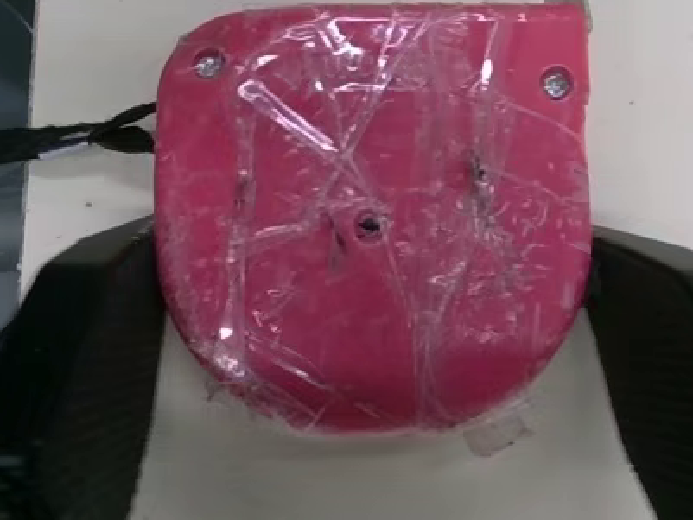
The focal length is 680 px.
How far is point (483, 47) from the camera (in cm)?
8.6
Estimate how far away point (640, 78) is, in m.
0.100
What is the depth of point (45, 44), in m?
0.096
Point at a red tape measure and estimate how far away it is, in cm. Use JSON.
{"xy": [370, 206], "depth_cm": 8.4}
